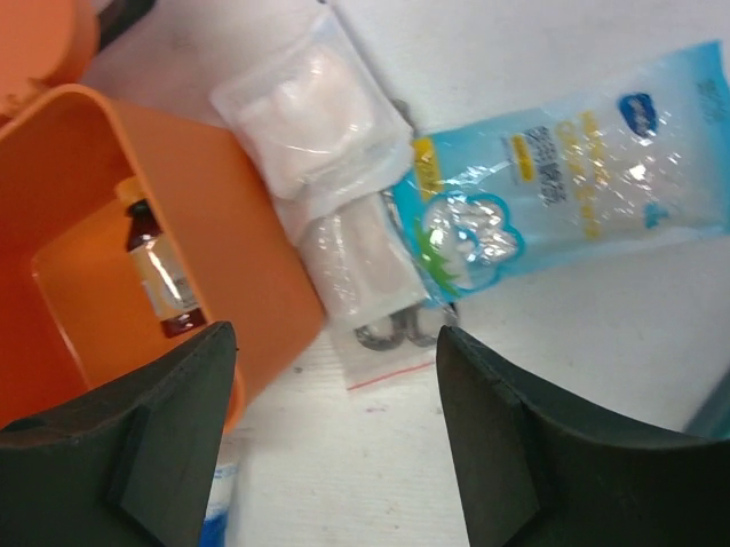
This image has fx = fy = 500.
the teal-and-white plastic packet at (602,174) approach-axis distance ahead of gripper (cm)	11
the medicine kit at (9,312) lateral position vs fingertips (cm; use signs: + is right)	-23
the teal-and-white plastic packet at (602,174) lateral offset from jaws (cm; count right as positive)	13
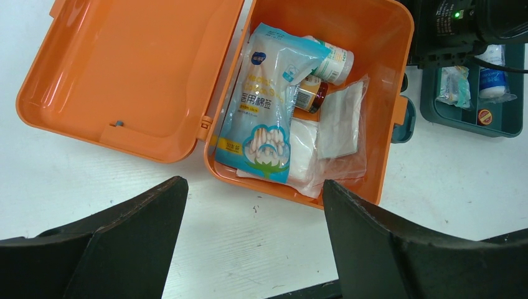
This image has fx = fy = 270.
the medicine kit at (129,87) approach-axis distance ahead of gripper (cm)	12
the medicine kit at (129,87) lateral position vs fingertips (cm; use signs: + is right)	-12
